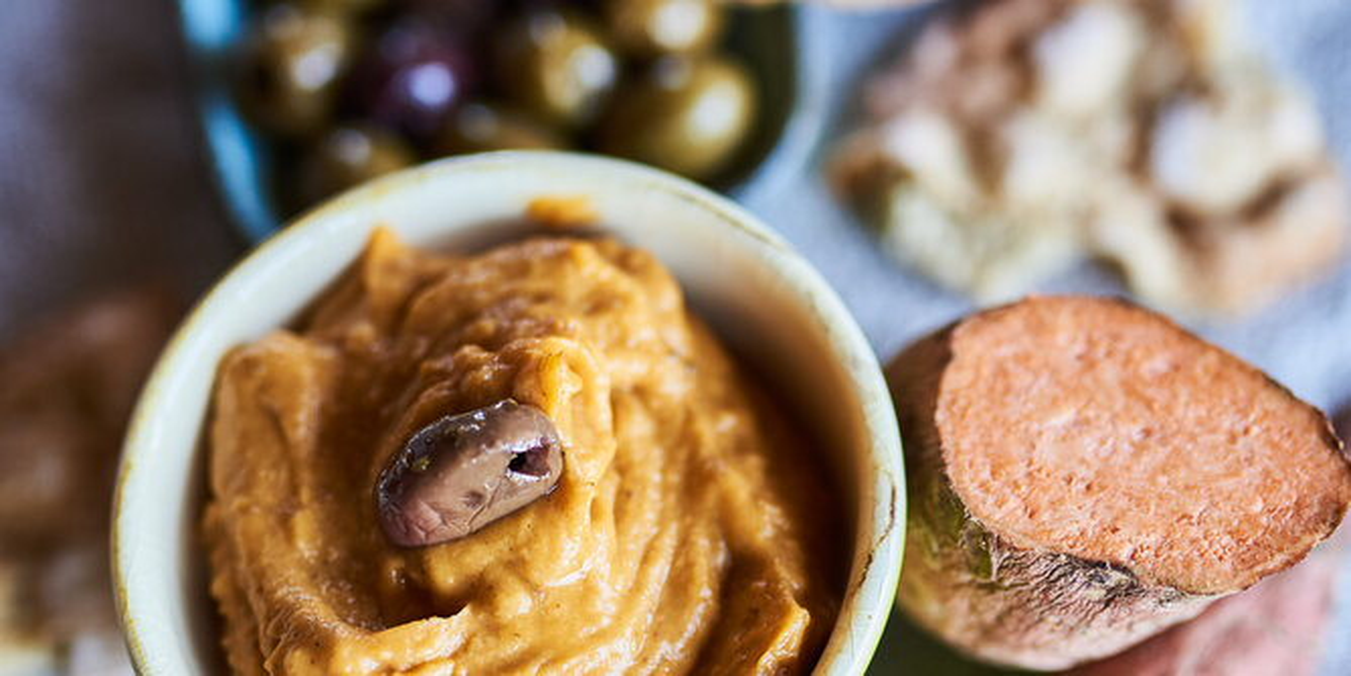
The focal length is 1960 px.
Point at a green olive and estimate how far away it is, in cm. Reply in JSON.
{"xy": [682, 116], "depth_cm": 28.0}
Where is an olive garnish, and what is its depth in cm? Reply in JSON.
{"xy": [468, 474], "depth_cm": 19.0}
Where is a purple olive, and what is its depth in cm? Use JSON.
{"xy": [413, 77], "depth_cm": 28.3}
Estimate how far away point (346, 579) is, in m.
0.200
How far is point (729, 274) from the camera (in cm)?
21.9
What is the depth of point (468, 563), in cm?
19.6
